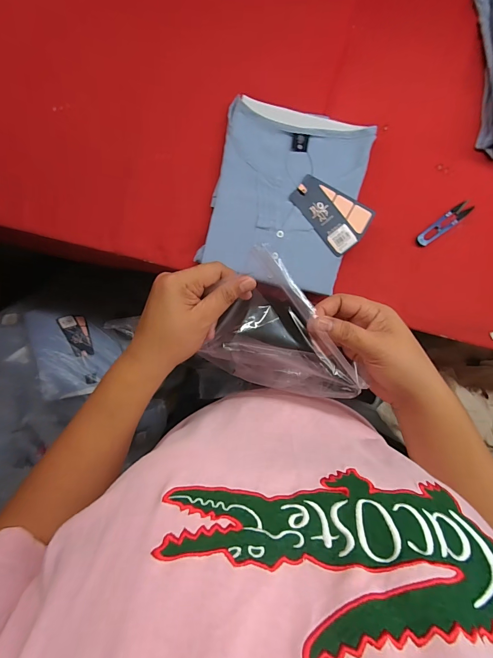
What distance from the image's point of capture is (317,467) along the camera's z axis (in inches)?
10.00

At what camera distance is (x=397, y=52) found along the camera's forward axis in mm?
520

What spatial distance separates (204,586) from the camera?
17.2 centimetres

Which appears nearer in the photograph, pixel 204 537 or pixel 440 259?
pixel 204 537

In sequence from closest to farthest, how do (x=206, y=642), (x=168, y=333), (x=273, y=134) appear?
(x=206, y=642)
(x=168, y=333)
(x=273, y=134)

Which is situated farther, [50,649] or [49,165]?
[49,165]

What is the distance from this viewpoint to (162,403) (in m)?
0.97

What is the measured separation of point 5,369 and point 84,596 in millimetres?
751

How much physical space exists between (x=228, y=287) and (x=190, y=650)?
25.4 cm

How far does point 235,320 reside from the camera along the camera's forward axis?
14.09 inches

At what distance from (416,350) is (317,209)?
0.911 ft

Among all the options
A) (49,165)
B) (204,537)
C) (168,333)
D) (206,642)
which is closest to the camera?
(206,642)

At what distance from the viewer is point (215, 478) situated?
0.750ft

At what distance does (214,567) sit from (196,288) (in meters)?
0.22

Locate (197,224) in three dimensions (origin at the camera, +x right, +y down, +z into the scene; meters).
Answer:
(-0.079, -0.169, 0.547)

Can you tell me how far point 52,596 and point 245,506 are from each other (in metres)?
0.12

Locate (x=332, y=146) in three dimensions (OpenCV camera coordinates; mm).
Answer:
(128, -272, 504)

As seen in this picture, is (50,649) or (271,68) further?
(271,68)

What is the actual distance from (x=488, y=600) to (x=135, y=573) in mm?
189

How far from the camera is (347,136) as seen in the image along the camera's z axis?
50.4 centimetres

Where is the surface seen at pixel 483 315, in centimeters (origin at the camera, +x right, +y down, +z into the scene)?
(39.0, -2.2, 55.6)

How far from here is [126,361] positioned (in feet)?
1.09

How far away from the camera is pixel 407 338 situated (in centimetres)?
32.8
